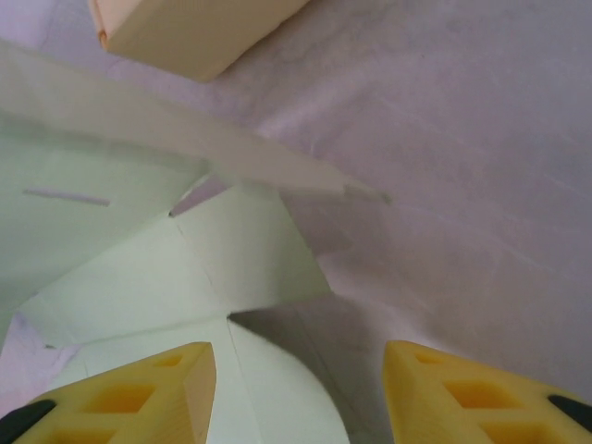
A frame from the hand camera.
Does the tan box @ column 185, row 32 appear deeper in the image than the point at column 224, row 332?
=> No.
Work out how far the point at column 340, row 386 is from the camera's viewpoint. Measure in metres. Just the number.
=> 0.119
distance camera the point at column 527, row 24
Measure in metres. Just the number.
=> 0.083
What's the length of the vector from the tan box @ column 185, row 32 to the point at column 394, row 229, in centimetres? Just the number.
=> 8.2
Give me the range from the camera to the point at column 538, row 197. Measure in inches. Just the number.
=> 3.3
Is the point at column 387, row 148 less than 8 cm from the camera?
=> No.
